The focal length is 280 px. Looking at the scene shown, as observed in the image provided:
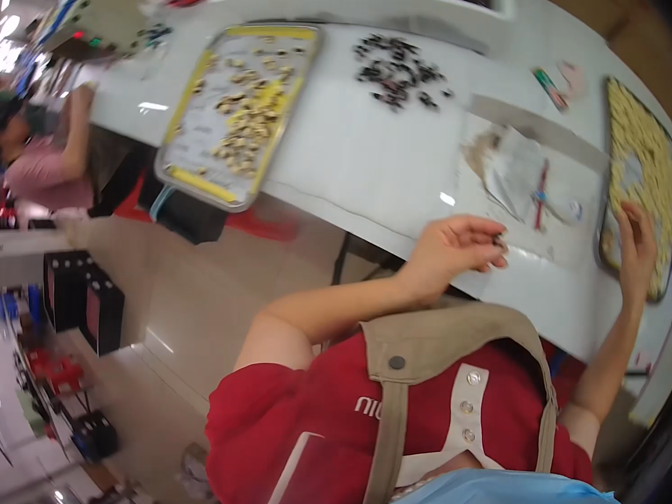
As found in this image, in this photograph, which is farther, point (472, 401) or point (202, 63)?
point (202, 63)

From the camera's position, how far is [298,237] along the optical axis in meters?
1.21

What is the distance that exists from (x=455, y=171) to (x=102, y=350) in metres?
2.51

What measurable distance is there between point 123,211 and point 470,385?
1252 millimetres

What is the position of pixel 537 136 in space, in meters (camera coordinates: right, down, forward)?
(0.289, -0.161, 0.288)

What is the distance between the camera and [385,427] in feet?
0.53

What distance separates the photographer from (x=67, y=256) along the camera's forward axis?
1.56 metres

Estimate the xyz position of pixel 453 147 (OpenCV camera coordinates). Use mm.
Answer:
(160, -138, 330)

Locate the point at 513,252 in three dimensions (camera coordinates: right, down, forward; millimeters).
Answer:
(240, 0, 317)

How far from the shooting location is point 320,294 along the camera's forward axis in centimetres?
31.9

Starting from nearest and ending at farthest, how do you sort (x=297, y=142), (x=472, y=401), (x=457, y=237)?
(x=472, y=401), (x=457, y=237), (x=297, y=142)

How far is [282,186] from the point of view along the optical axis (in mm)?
394

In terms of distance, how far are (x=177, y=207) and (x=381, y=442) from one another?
2.597 ft

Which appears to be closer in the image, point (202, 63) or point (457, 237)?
point (457, 237)

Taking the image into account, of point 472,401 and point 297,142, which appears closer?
point 472,401

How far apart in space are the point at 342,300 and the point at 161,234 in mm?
1659

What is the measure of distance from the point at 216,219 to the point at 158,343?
1763mm

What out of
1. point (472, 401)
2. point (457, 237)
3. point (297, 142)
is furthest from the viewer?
point (297, 142)

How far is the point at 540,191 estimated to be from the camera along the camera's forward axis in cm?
29.5

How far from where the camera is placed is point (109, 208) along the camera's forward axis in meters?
0.86

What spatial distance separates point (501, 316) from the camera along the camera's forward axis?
244 mm

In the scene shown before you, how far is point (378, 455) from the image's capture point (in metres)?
0.14

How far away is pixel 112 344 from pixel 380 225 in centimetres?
236.0
